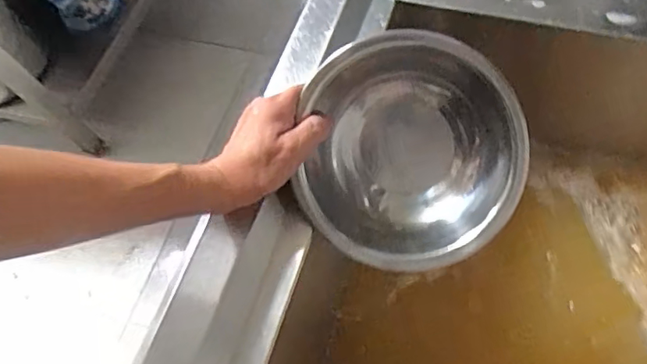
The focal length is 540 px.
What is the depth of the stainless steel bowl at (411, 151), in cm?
45.4
